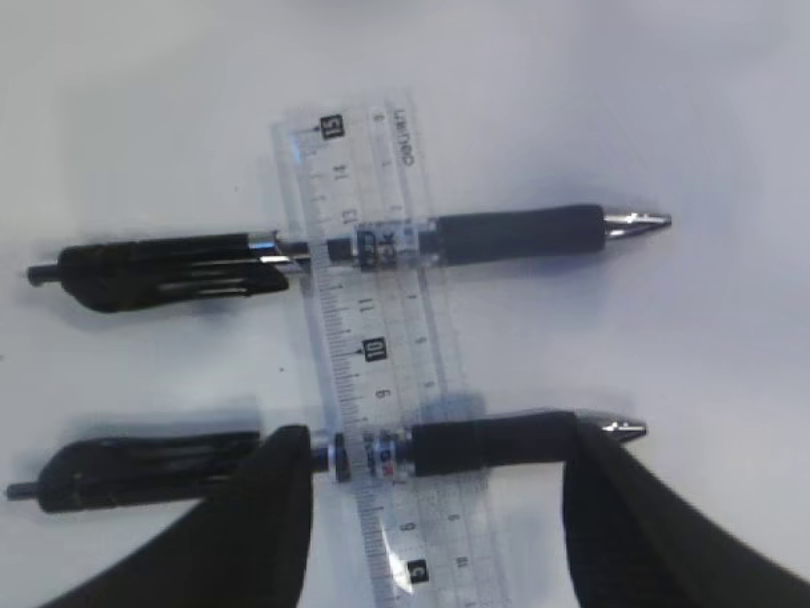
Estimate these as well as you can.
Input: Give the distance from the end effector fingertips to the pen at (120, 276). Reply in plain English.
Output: Measured at the fingertips, my distance to the pen at (120, 276) is 8.5cm.
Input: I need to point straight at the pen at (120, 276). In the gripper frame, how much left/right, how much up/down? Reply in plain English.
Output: To line the gripper up with the pen at (120, 276) in its own frame, it should move 7.2cm to the left and 2.4cm up.
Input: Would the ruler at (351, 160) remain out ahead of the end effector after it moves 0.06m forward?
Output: no
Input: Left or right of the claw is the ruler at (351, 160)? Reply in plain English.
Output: To bring the tool in line with the ruler at (351, 160), nudge it left.
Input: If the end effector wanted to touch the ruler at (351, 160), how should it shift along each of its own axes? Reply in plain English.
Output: Using the gripper's own axes, the move from the fingertips to the ruler at (351, 160) is 2.0cm to the left, 4.9cm up and 4.7cm forward.
